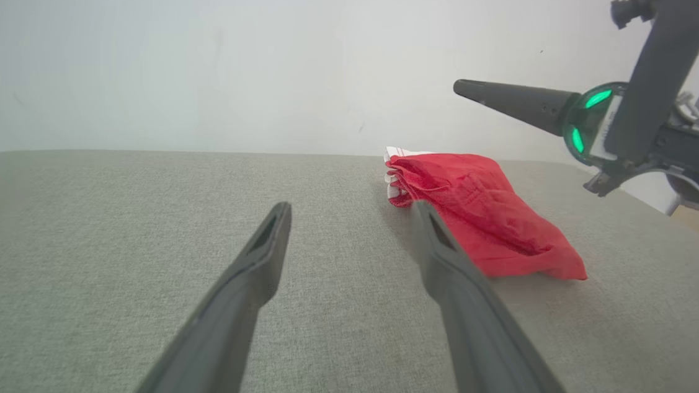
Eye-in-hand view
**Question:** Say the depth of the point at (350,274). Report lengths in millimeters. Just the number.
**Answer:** 250

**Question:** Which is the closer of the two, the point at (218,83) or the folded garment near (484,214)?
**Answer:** folded garment near (484,214)

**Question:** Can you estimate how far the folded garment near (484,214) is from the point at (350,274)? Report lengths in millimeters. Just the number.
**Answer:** 137

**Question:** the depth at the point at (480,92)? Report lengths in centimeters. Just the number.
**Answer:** 22.7

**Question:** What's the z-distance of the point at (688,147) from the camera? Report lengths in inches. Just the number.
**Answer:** 5.9

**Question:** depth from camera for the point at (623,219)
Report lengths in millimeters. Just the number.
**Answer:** 415

